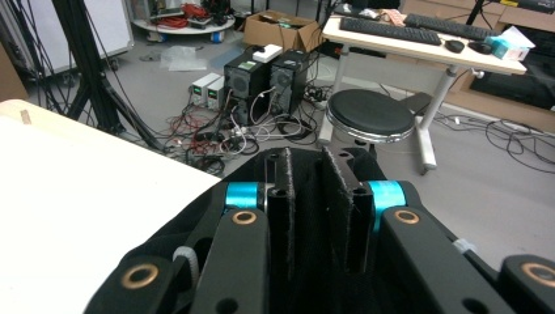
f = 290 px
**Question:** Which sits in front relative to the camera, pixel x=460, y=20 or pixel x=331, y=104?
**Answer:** Pixel x=331, y=104

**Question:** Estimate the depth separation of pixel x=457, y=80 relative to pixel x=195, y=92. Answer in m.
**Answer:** 0.33 m

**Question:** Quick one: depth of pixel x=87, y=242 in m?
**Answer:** 0.38 m

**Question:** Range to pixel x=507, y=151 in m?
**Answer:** 1.76 m

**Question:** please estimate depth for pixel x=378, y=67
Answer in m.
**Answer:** 1.66 m

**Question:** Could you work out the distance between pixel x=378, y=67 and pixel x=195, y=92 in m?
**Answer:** 1.12 m

